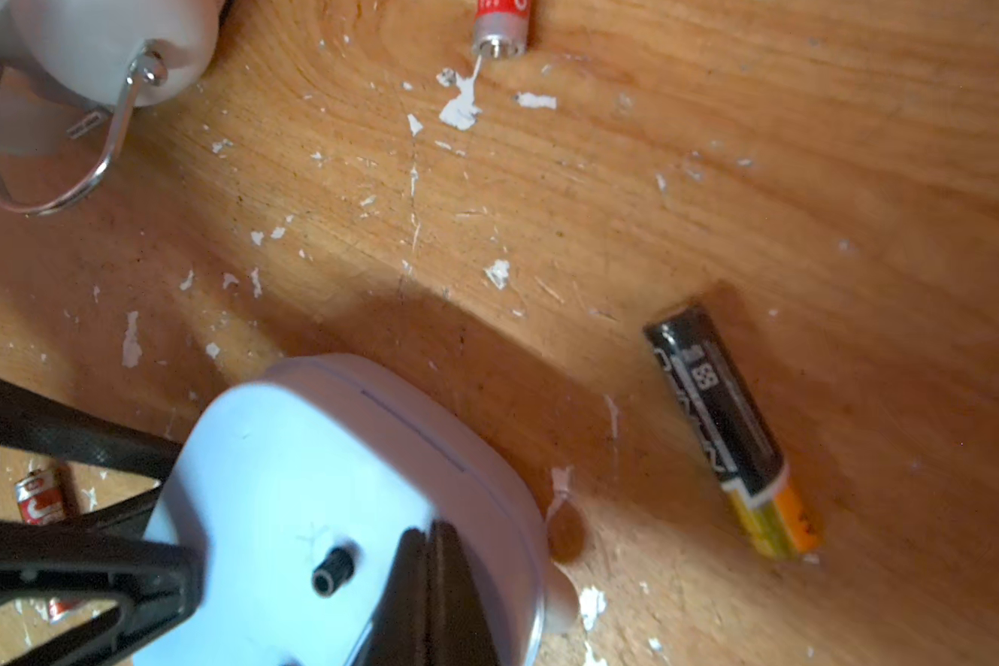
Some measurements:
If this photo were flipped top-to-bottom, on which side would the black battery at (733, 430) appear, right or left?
right

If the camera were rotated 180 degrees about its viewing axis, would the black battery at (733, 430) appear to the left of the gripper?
yes

